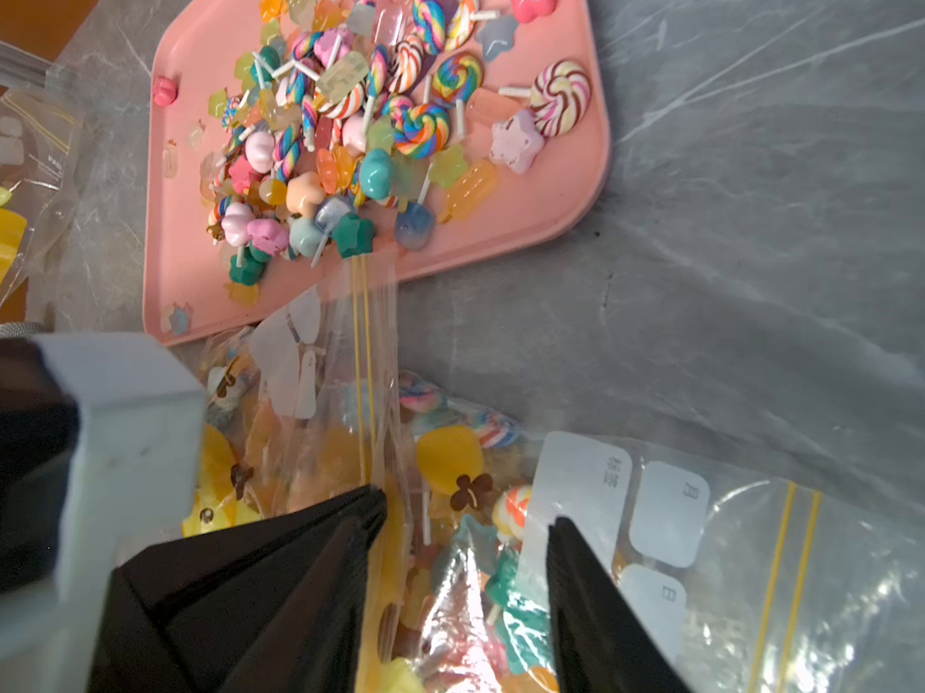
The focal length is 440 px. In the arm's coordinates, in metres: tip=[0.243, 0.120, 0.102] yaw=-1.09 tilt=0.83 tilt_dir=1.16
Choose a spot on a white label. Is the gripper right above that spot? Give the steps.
White label: at (674, 495)
Where the gripper would land: (572, 475)
Offset right in the image ≈ 0.030 m
Offset up in the image ≈ -0.003 m
Image right, in the arm's axes = (cos(yaw), sin(yaw)) = (cos(-1.09), sin(-1.09)) = (0.462, -0.887)
Image up, in the arm's axes = (-sin(yaw), cos(yaw)) = (0.887, 0.462)
Move = offset right * image right + offset up * image up = 0.030 * (0.462, -0.887) + (-0.003) * (0.887, 0.462) = (0.011, -0.028) m
New position = tip + move = (0.243, 0.120) + (0.011, -0.028) = (0.254, 0.092) m
Length of the move = sqrt(0.011^2 + (-0.028)^2) = 0.030 m
Lined up (within 0.02 m)? 0.030 >= 0.02, so no
